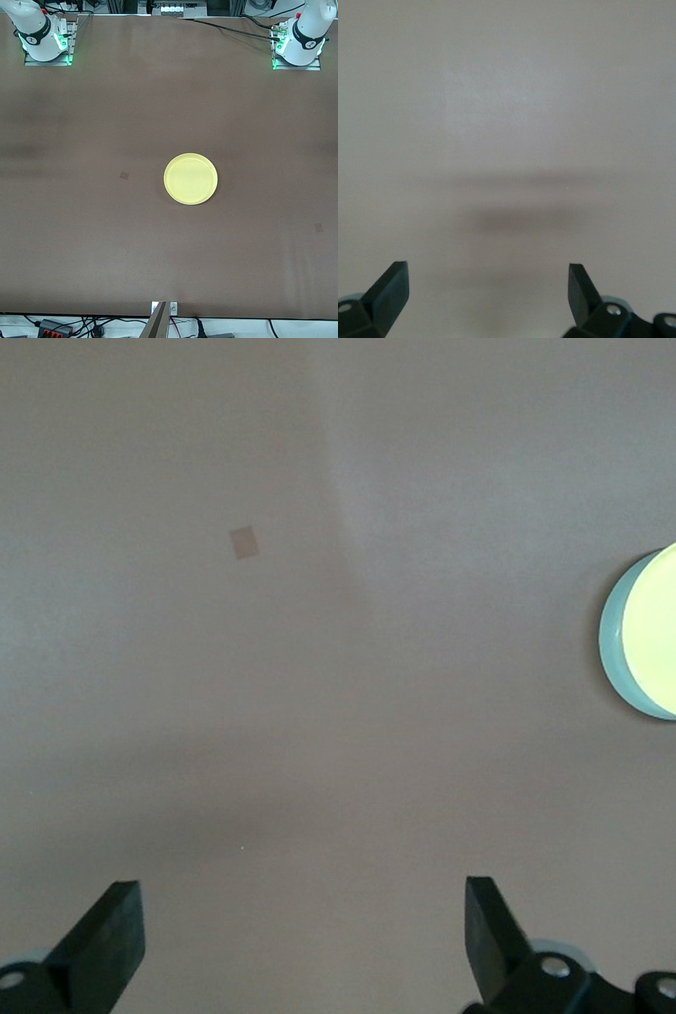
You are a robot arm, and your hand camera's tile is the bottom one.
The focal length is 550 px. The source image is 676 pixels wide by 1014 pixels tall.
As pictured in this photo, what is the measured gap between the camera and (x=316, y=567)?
55.1cm

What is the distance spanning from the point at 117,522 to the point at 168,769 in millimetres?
256

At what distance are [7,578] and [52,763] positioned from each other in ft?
0.638

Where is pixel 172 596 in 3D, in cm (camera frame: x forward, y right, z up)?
(55.2, -16.7, 8.0)

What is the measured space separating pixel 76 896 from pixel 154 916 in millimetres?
85

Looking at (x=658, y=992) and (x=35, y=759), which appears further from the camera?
(x=35, y=759)

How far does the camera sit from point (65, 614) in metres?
0.552

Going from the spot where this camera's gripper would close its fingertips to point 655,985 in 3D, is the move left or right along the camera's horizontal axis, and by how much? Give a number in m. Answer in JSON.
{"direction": "right", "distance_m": 0.066}

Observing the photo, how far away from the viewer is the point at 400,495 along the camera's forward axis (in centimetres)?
54.5

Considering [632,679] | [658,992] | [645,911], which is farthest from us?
[645,911]

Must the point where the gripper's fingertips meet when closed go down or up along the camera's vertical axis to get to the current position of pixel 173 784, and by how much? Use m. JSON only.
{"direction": "down", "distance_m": 0.049}

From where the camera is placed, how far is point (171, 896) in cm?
58.1

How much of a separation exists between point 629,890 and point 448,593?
1.250ft

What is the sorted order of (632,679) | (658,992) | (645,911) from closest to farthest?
(658,992) → (632,679) → (645,911)

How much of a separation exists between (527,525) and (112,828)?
0.532 meters

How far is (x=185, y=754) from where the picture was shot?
567 millimetres

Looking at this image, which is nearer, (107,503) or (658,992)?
(658,992)

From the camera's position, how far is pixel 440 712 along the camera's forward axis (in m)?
0.566

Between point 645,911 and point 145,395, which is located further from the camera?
point 645,911

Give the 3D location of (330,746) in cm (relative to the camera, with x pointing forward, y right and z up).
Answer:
(56.8, -0.8, -7.4)

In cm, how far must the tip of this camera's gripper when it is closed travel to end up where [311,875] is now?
44.4

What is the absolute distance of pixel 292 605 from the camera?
55.4cm

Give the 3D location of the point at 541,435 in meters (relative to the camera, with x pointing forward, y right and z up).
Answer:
(0.542, 0.203, 0.239)

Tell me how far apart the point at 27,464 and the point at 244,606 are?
0.833 feet

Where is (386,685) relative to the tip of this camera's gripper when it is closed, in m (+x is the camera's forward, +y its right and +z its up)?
(0.399, 0.059, 0.055)

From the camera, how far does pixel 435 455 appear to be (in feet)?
1.779

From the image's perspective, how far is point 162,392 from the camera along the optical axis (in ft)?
1.750
